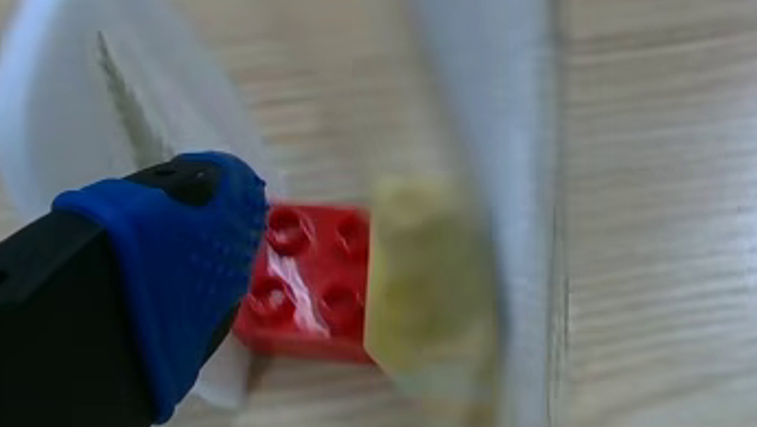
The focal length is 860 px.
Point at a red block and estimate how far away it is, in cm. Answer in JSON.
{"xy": [305, 305], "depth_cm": 19.0}
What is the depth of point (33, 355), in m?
0.08
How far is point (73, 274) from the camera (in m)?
0.08
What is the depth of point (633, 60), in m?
0.23
